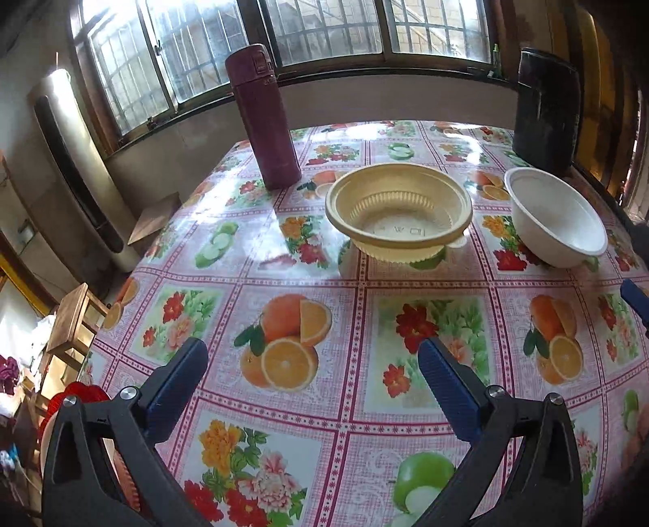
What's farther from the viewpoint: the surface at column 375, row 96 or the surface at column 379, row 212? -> The surface at column 375, row 96
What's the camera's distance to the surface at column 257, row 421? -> 0.152 m
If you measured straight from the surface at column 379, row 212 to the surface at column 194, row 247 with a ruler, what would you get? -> 0.241 m
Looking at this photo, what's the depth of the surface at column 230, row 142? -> 1.211 m
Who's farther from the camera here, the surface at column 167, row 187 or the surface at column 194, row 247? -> The surface at column 167, row 187
